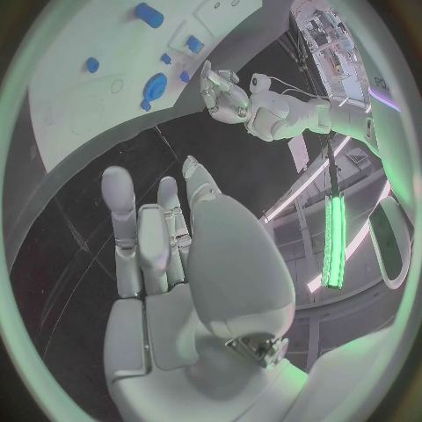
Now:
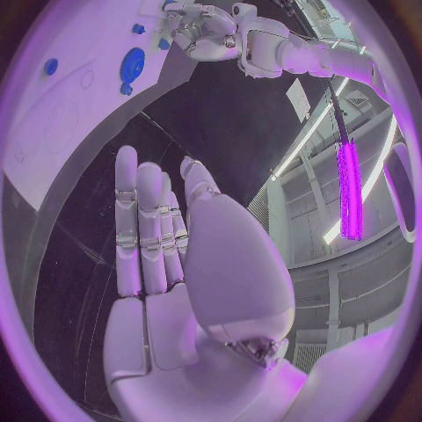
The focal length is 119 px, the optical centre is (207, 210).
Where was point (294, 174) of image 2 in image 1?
[286, 220]
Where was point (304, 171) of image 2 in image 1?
[297, 219]
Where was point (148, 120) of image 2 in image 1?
[159, 134]
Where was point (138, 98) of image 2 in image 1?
[154, 115]
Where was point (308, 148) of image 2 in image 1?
[303, 197]
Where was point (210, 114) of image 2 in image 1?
[215, 147]
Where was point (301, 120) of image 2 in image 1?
[299, 171]
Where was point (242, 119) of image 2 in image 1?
[243, 158]
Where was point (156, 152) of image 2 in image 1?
[160, 166]
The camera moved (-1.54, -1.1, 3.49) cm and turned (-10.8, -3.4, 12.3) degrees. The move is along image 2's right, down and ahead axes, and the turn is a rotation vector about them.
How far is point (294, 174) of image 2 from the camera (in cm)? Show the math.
Same point in image 1: (286, 220)
Lens distortion: too large to triangulate
Depth ≈ 264.4 cm
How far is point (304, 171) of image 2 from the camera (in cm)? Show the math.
Same point in image 1: (297, 219)
Lens distortion: too large to triangulate
Depth ≈ 240.9 cm
